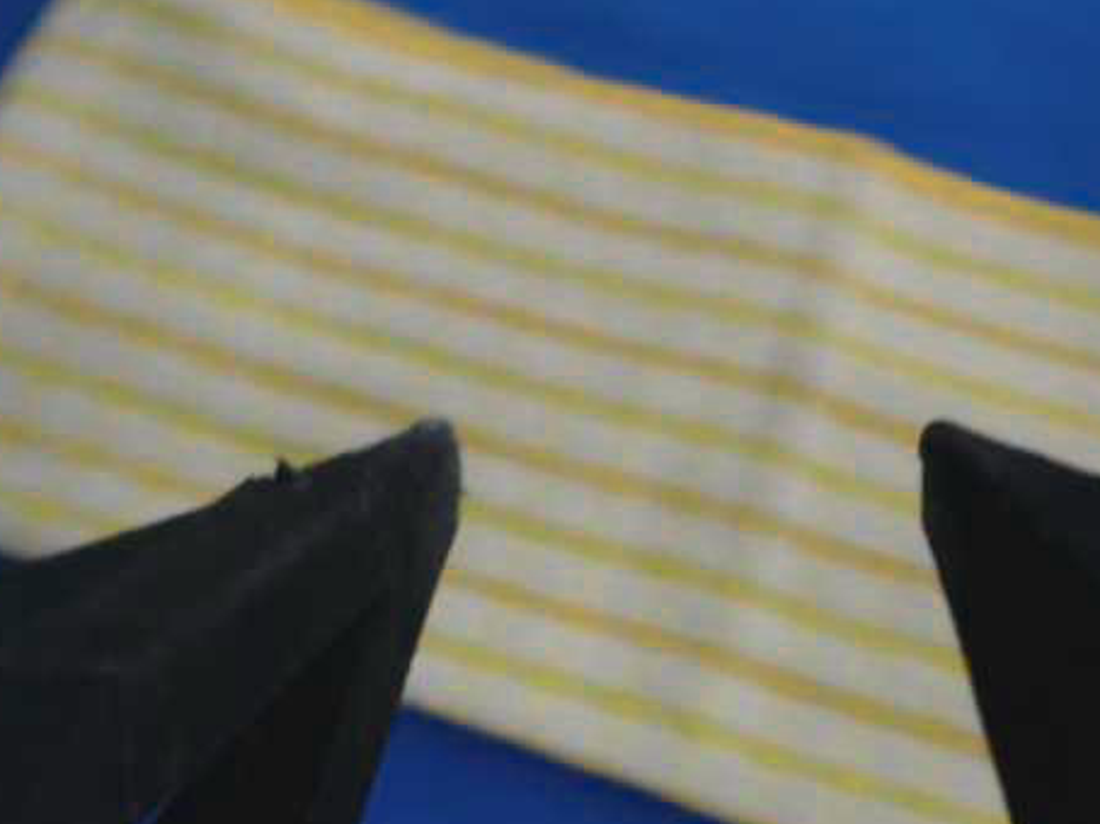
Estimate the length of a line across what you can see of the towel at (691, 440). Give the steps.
Actual size ≈ 13.4 cm
Opposite edges: (592, 769), (788, 124)
Size in pixels = √((788 − 592)² + (769 − 124)²) = 674 px
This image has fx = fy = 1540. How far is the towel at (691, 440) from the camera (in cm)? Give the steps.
Depth = focal length × actual size / size in pixels = 1540 × 13.4 / 674 = 30.6 cm
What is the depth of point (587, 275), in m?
0.299
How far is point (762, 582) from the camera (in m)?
0.278
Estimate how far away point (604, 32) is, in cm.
32.3
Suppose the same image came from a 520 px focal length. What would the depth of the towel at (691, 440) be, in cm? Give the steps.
Depth = focal length × actual size / size in pixels = 520 × 13.4 / 674 = 10.3 cm
